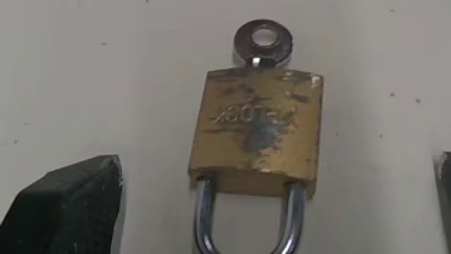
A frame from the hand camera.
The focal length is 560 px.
What is the distance between the brass padlock at column 254, row 135 and the key at column 263, row 43, measured point to point?
=> 2.6 centimetres
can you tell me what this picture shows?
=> a worn brass padlock with a key in it lies upside down on a pale surface, with dark gripper fingers at the left and right edges.
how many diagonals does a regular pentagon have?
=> a regular pentagon has five diagonals.
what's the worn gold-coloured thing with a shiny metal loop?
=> a padlock
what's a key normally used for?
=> it's used to open or close a lock.
Not the length, the width: how wide is the key at column 263, row 43?
=> 1.2 centimetres
